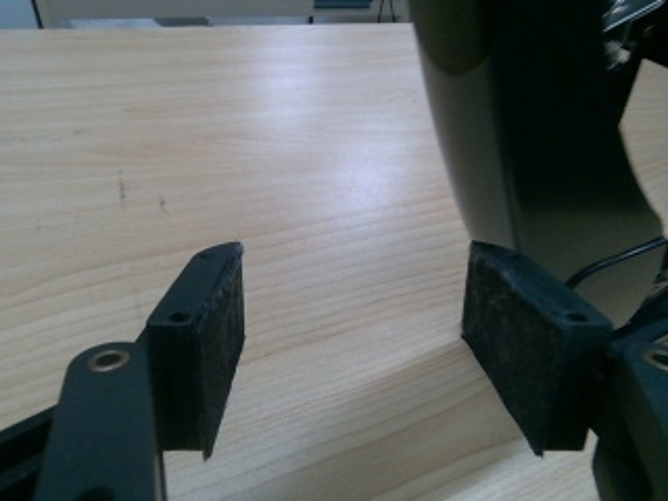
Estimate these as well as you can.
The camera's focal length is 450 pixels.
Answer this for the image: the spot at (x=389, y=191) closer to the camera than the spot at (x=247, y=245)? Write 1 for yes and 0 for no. 0
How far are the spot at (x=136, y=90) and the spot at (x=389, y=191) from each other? 21.7 centimeters.
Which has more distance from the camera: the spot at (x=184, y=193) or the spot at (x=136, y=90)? The spot at (x=136, y=90).
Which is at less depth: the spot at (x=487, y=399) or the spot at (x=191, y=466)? The spot at (x=191, y=466).
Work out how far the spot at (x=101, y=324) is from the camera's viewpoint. 18.9 centimeters.
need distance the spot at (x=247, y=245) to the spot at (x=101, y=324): 8.1 centimeters.
